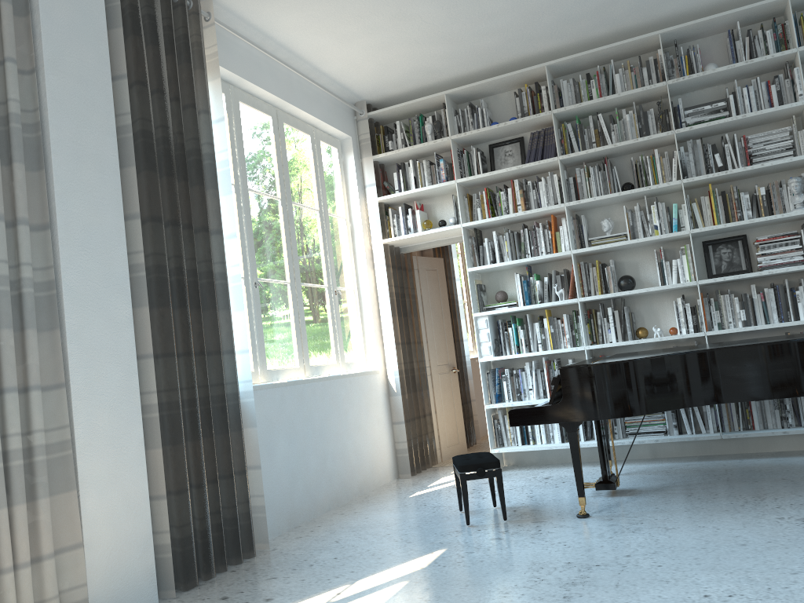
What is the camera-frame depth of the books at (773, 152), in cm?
496.2
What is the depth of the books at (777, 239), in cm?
492.8
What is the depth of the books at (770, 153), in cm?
496.1
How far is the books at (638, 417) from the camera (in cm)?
525.7
